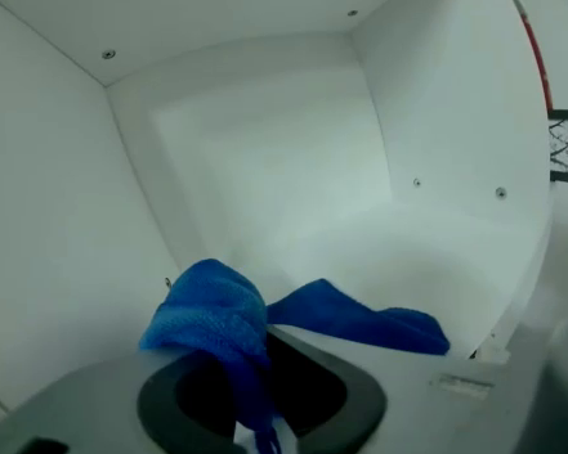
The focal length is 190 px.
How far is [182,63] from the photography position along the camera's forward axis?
19.1cm

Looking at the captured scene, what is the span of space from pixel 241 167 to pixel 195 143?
0.07 meters

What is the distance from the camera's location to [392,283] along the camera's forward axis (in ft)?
0.63

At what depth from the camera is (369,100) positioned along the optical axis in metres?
0.29

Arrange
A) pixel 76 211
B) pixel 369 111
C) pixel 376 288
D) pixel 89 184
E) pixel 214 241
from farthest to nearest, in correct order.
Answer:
pixel 369 111, pixel 214 241, pixel 376 288, pixel 89 184, pixel 76 211

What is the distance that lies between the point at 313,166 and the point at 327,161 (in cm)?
2.6

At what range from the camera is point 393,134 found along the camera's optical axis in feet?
0.97

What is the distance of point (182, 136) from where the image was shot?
0.22 m

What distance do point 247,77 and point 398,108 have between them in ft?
0.75

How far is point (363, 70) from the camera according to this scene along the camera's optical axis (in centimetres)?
27.7

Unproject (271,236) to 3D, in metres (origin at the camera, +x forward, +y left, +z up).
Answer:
(0.293, 0.019, -0.014)

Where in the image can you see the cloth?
[218, 313]

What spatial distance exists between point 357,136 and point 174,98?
0.910 ft

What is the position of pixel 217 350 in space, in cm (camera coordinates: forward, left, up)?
(7.4, 2.8, -5.5)

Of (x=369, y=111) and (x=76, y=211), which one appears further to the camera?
(x=369, y=111)

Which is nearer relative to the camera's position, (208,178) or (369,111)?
(208,178)

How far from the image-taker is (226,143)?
24.1 cm

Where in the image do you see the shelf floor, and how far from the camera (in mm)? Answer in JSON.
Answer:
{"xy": [347, 255], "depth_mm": 252}

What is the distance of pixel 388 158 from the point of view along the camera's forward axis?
0.33 meters
